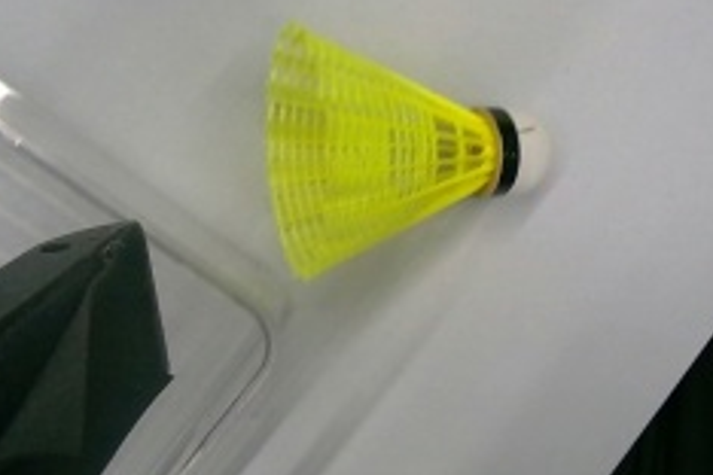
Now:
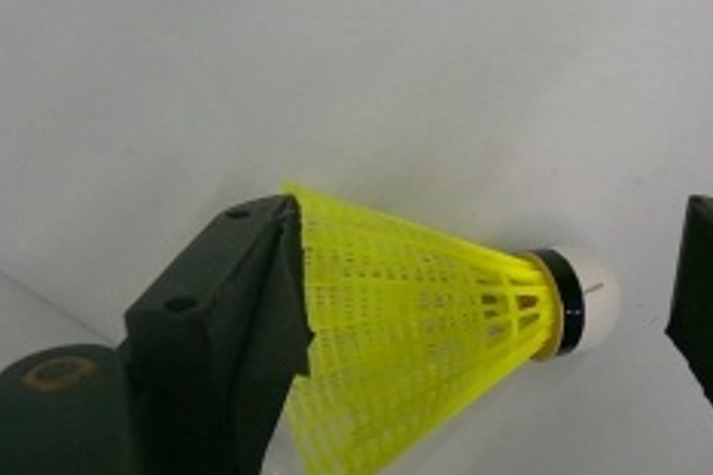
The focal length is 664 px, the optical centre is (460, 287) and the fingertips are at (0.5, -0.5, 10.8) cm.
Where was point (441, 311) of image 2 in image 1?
[404, 148]
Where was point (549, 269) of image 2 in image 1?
[497, 124]
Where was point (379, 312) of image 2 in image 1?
[356, 142]
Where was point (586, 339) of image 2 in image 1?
[520, 181]
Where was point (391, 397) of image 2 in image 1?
[357, 210]
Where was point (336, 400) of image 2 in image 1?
[314, 204]
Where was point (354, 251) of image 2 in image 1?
[343, 90]
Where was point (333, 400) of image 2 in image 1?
[312, 204]
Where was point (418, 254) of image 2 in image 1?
[393, 101]
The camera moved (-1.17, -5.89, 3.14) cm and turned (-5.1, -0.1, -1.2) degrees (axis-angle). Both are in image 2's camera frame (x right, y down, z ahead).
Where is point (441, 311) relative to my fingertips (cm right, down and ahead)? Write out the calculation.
Same point in image 1: (404, 148)
Lens distortion: small
With the camera's turn undone = (404, 148) rotated by (5.1, 0.1, 1.2) degrees = (408, 84)
Parallax in y = 84 - 311 = -227 px
Pixels from centre = 84 - 287 = -203 px
Depth = (focal length * move down - pixels from centre * move ahead) / parallax = (664 * (-5.89) - (-203) * 3.14) / (-227) = (-3910.96 - (-637.42)) / (-227) = -3273.54 / (-227) = 14.4 cm
Right of the camera = (x - centre x) * depth / focal length = (441 - 460) * 14.4 / 664 = -0.4 cm
Down from the camera = (y - centre y) * depth / focal length = (311 - 287) * 14.4 / 664 = 0.5 cm
Offset = (right, down, depth) - fingertips = (-0.4, 0.5, 14.4) - (0.5, -0.5, 10.8) = (-0.9, 1.0, 3.6) cm
If I closed now, would that point be between the fingertips? no
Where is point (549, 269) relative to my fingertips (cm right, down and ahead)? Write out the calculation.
Same point in image 1: (497, 124)
Lens distortion: small
With the camera's turn undone = (497, 124) rotated by (5.1, 0.1, 1.2) degrees = (503, 61)
Parallax in y = 61 - 269 = -208 px
Pixels from centre = 61 - 287 = -226 px
Depth = (focal length * move down - pixels from centre * move ahead) / parallax = (664 * (-5.89) - (-226) * 3.14) / (-208) = (-3910.96 - (-709.64)) / (-208) = -3201.32 / (-208) = 15.4 cm
Right of the camera = (x - centre x) * depth / focal length = (549 - 460) * 15.4 / 664 = 2.1 cm
Down from the camera = (y - centre y) * depth / focal length = (269 - 287) * 15.4 / 664 = -0.4 cm
Offset = (right, down, depth) - fingertips = (2.1, -0.4, 15.4) - (0.5, -0.5, 10.8) = (1.6, 0.1, 4.6) cm
If I closed now, would that point be between the fingertips? no
